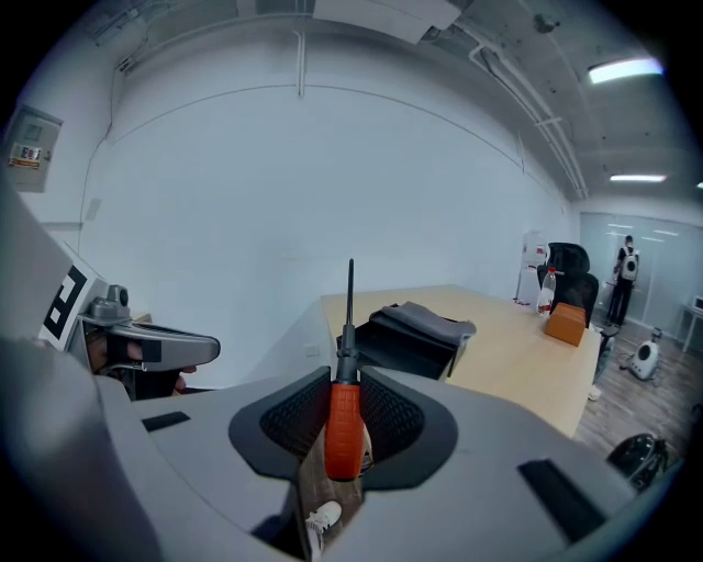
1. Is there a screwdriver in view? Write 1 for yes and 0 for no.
1
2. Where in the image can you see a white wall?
(220, 218)
